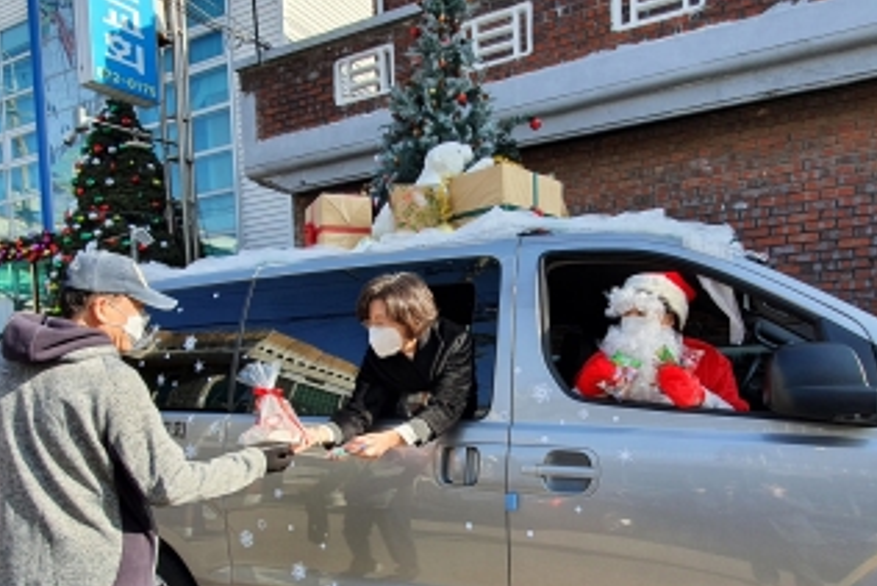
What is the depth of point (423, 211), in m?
4.348
